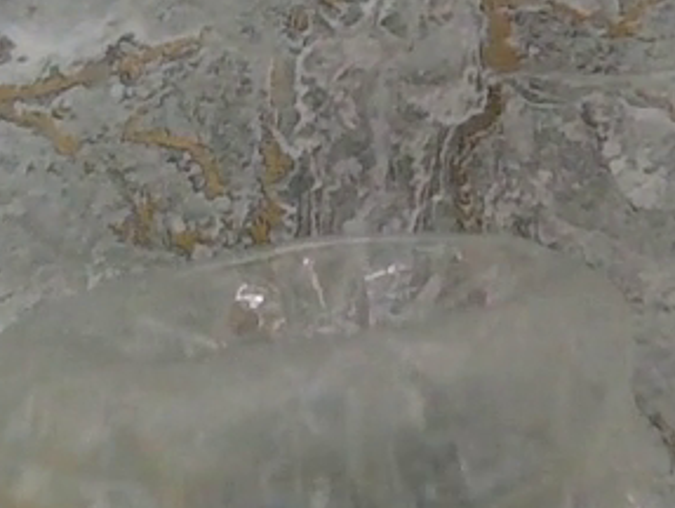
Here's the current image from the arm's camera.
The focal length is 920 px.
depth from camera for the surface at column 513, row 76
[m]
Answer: About 0.11 m
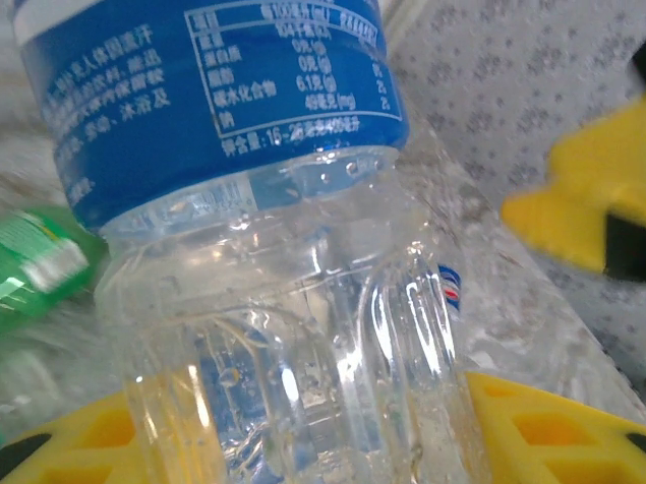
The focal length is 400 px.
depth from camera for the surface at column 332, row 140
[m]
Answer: About 0.07 m
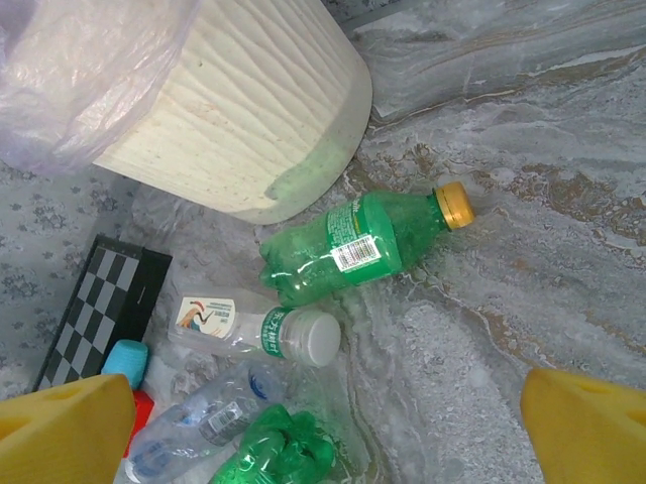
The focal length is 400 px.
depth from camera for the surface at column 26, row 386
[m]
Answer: About 0.62 m
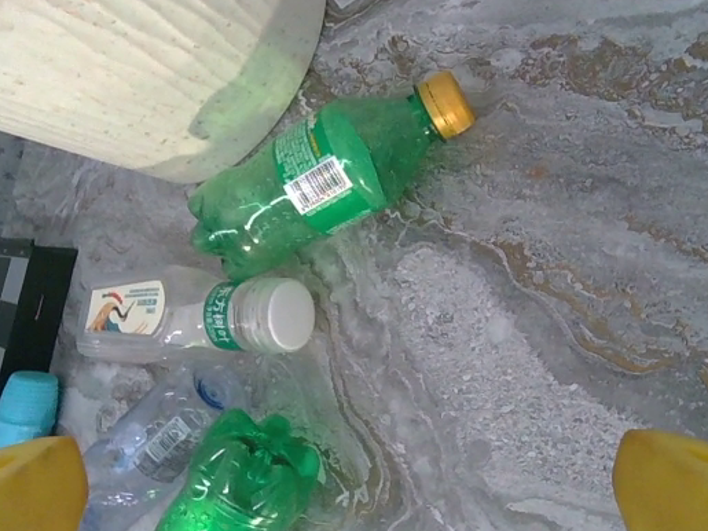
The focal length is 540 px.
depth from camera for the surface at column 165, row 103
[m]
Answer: About 0.31 m
